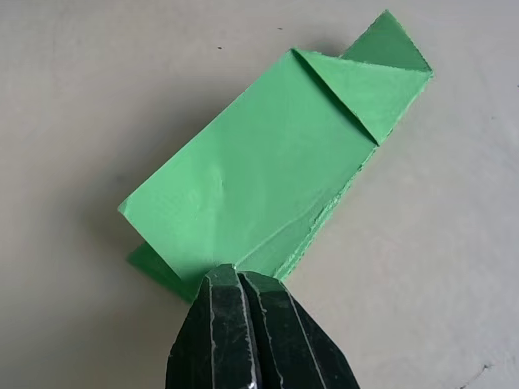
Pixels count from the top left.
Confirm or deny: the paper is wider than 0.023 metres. yes
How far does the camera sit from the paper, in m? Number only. 0.113
